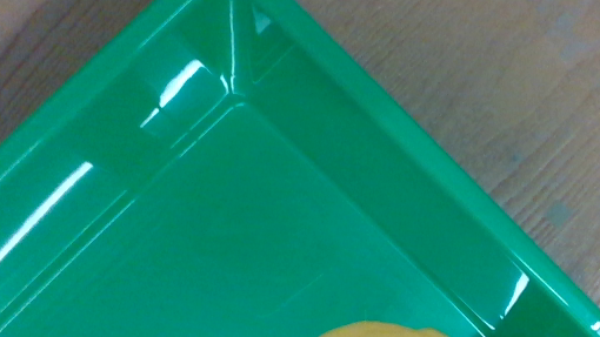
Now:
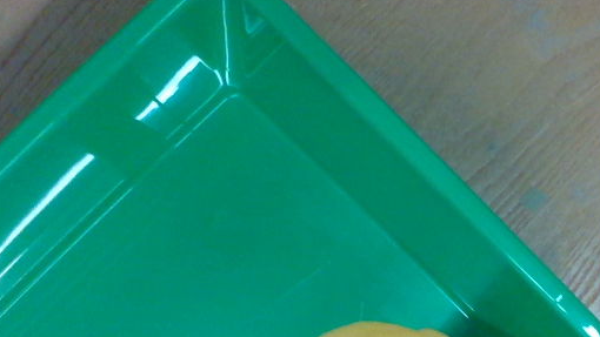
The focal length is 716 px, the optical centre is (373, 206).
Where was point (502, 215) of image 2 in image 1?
[526, 230]
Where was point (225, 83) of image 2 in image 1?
[230, 91]
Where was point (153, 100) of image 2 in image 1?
[156, 107]
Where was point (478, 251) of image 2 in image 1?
[506, 275]
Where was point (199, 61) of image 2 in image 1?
[200, 66]
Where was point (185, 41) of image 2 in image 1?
[187, 45]
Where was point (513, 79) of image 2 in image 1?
[537, 85]
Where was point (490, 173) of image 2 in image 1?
[512, 186]
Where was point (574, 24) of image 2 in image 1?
out of view
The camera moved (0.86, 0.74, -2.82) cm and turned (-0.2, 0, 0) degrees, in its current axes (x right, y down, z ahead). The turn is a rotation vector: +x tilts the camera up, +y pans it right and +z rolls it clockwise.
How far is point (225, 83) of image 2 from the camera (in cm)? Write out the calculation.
Match in image 1: (230, 91)
Lens distortion: small
Without the rotation = (230, 91) rotated by (0.2, 0, 0) degrees = (230, 88)
Parallax in x = 230 − 225 = 5 px, too small to triangulate
Depth by eye ≈ 42.0 cm
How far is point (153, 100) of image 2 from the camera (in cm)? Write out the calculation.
Match in image 1: (156, 107)
Lens distortion: small
Without the rotation = (156, 107) rotated by (0.2, 0, 0) degrees = (156, 104)
Parallax in y = 104 − 100 = 4 px, too small to triangulate
Depth by eye ≈ 35.4 cm
